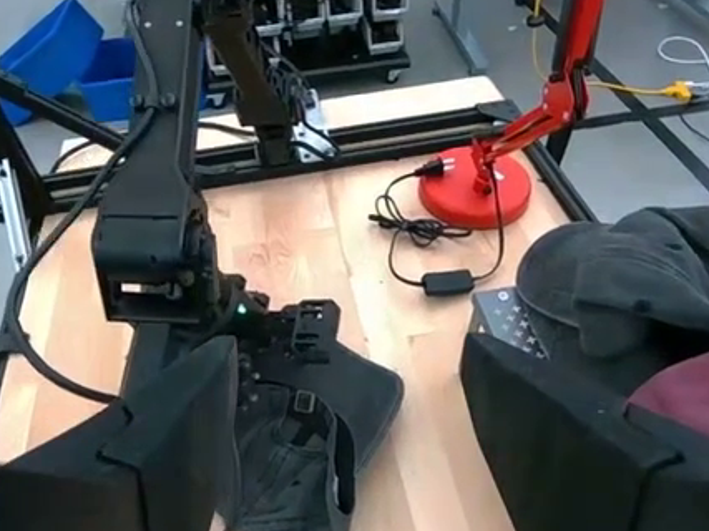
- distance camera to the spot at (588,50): 465 millimeters
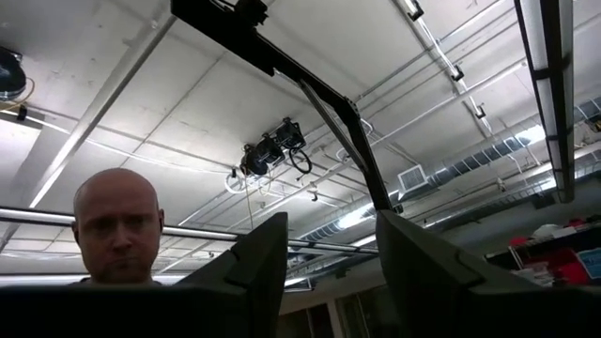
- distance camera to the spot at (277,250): 80 millimeters
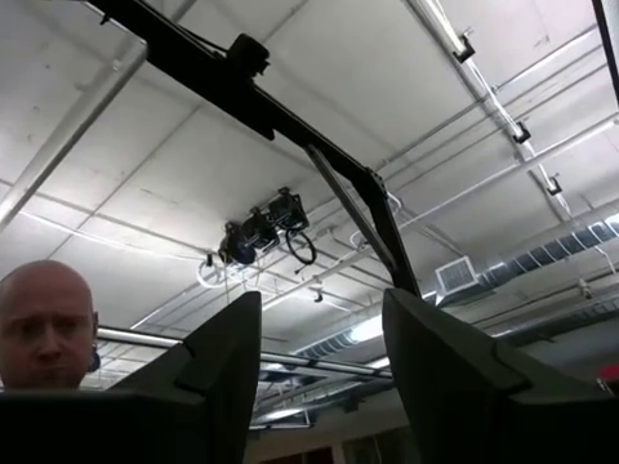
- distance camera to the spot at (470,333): 79 millimeters
